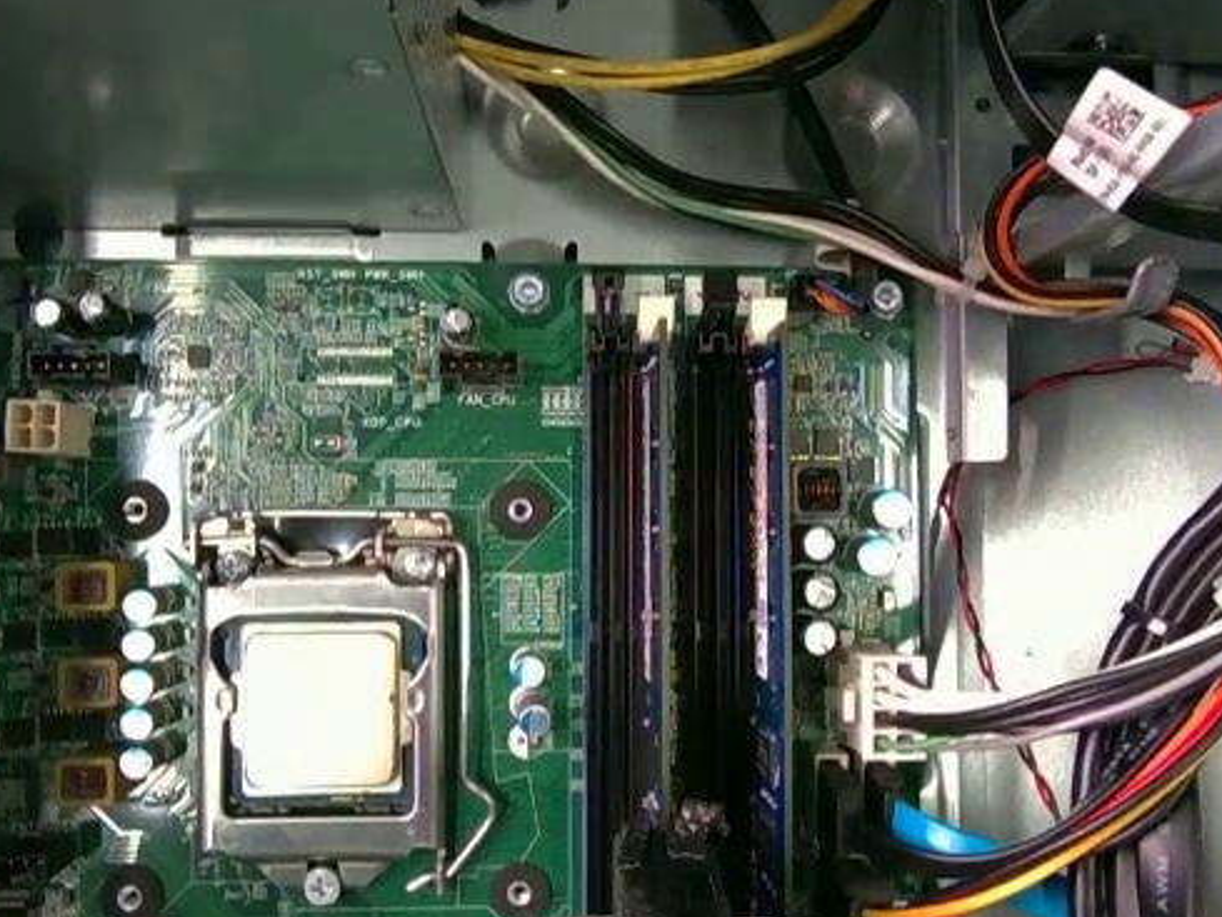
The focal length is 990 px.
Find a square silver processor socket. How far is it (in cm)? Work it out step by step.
Location: (321, 708)
Endpoints: (319, 623), (319, 795)
Apparent size = 795 - 623 = 172 px
Real size ≈ 3.3 cm
Distance from the camera = focal length * real size / apparent size = 990 * 3.3 / 172 = 19.0 cm
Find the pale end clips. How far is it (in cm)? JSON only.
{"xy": [658, 318], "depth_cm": 17.7}
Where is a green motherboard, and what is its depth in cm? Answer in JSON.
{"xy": [311, 371], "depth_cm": 19.7}
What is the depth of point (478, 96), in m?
0.208
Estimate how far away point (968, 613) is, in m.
0.197
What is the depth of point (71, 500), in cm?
19.3
